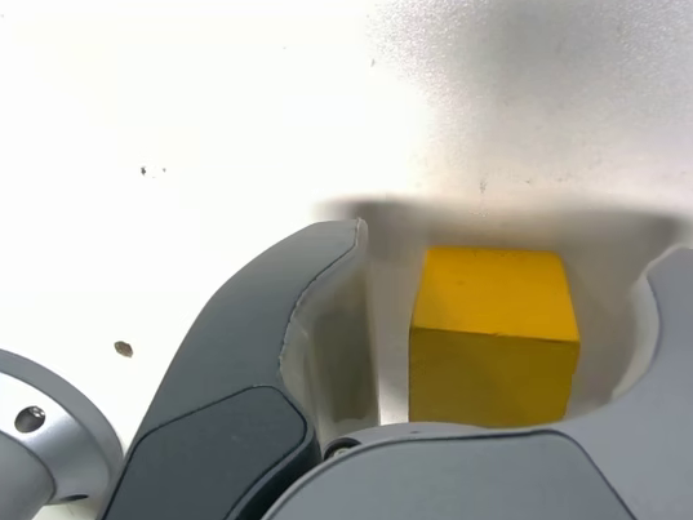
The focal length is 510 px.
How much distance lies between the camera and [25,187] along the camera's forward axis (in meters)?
0.180

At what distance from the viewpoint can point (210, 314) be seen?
0.091 m

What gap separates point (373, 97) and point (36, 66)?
103 mm

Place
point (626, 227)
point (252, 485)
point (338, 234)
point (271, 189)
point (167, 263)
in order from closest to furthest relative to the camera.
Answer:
1. point (252, 485)
2. point (338, 234)
3. point (626, 227)
4. point (271, 189)
5. point (167, 263)

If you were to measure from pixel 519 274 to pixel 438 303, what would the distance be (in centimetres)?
2.7

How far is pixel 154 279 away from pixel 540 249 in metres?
0.136

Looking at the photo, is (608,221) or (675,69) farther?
(608,221)

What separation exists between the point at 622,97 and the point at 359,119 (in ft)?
0.217

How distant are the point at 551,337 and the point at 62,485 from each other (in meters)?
0.249

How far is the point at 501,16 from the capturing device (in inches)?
4.65

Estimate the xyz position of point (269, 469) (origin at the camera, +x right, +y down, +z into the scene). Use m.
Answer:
(-0.010, 0.027, 0.064)

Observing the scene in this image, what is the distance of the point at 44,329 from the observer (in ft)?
0.720

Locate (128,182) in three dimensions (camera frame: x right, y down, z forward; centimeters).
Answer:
(-7.2, -2.5, 16.8)

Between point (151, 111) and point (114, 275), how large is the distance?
0.071 m

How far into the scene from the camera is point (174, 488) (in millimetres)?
63

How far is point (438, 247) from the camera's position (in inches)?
6.05

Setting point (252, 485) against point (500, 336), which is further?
point (500, 336)

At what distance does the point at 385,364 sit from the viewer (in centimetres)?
18.5

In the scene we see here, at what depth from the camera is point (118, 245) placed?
0.604 ft

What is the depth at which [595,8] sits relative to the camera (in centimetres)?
11.3

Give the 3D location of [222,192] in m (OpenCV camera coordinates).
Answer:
(-0.039, -0.021, 0.162)

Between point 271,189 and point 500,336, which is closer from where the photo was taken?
point 500,336

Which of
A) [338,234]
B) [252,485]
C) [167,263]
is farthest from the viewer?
[167,263]
